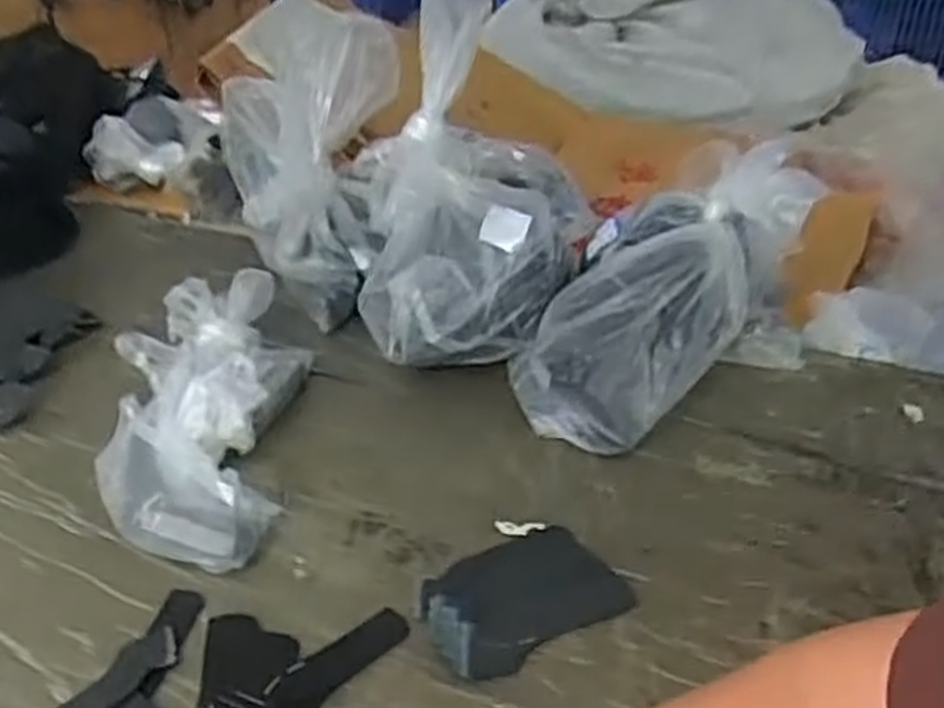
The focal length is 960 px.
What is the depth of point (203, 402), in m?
0.728
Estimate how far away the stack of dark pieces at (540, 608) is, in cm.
62.2
